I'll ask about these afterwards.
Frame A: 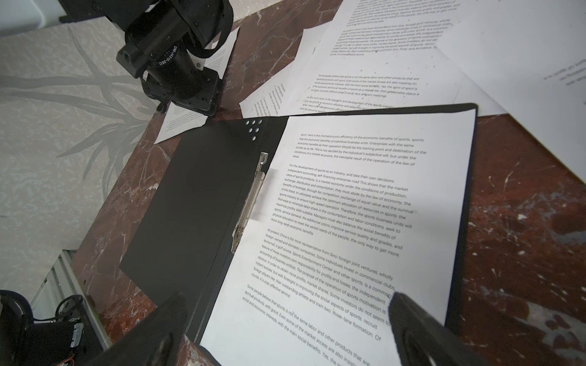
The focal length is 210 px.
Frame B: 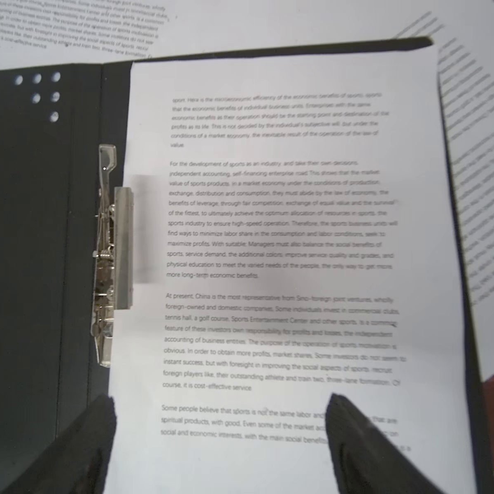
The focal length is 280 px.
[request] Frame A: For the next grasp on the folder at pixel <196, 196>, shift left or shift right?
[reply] left
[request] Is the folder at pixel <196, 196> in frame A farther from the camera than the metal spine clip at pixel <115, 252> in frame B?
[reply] yes
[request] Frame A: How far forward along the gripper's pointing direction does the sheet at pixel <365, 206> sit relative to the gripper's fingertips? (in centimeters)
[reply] 11.4
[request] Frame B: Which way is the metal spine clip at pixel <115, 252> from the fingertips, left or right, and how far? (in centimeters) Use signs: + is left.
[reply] 6.4
